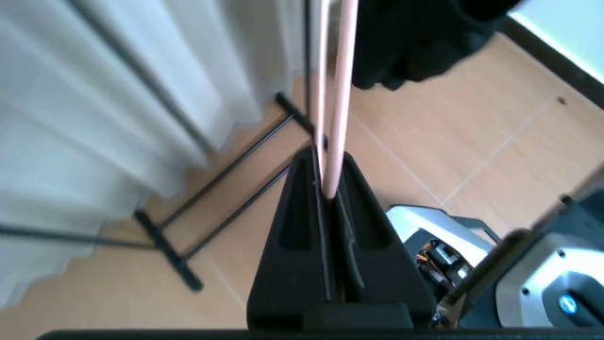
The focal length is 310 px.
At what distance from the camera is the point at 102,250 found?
1.246 m

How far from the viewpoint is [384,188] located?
1272 millimetres

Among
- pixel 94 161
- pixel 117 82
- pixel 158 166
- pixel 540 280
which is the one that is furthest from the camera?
pixel 158 166

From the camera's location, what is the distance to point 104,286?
121.3 cm

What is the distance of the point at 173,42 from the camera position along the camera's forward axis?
74.2 cm

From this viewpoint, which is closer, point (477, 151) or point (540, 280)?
point (540, 280)

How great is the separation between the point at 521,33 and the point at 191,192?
64.88 inches

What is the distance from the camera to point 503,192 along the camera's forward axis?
1251mm

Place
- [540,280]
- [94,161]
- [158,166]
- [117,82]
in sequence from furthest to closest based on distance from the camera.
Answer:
[158,166]
[94,161]
[117,82]
[540,280]

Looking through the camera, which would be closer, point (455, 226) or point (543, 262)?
point (543, 262)

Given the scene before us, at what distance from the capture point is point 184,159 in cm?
125.8

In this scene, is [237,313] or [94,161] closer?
[94,161]

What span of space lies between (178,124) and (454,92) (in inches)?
46.43

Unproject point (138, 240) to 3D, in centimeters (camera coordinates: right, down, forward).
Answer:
(-65.6, 28.3, 125.3)

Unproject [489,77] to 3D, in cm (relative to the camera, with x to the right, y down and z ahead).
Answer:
(87.7, -42.8, 139.8)

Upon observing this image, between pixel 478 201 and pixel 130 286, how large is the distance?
1434mm

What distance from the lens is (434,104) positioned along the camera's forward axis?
1370 mm

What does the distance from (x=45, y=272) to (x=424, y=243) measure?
142.7 centimetres

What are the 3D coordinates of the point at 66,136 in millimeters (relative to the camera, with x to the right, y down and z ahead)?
(-541, -81, 712)

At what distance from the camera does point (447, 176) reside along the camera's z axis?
1.278m

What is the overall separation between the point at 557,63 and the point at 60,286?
7.585 ft

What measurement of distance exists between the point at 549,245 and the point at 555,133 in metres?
1.294

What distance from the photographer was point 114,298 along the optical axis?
119.9 cm
